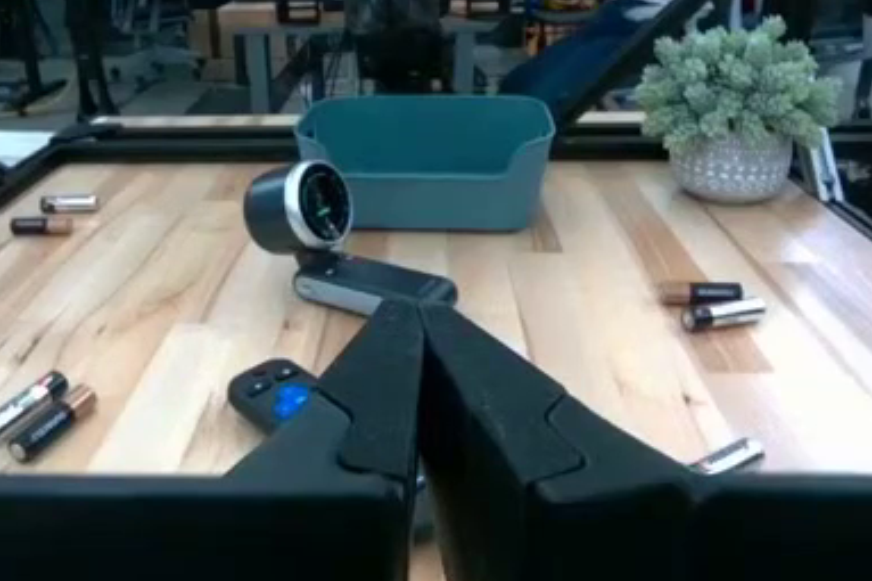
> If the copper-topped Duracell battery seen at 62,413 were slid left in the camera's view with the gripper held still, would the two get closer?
no
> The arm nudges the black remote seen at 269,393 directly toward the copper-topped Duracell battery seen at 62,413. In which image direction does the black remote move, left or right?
left
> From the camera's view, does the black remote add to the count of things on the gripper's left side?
yes
